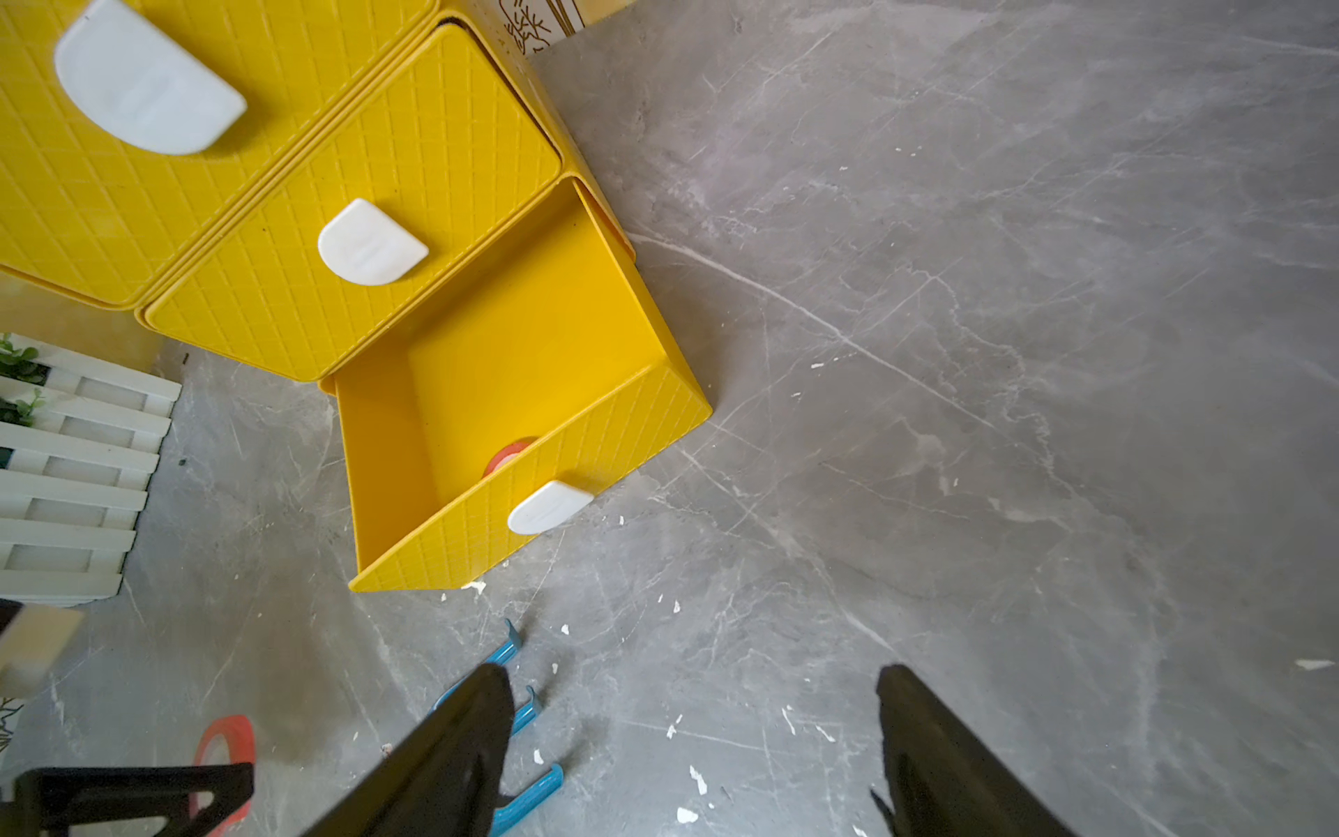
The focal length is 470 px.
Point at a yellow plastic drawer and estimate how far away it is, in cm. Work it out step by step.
Location: (443, 152)
Opposite edges: (230, 356), (510, 90)
Apparent size = √((510 − 230)² + (356 − 90)²) = 386 px
Actual size ≈ 18.5 cm
Depth = focal length × actual size ÷ apparent size = 470 × 18.5 ÷ 386 = 22.5 cm
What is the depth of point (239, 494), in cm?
39.4
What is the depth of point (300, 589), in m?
0.332
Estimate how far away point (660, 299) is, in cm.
28.9
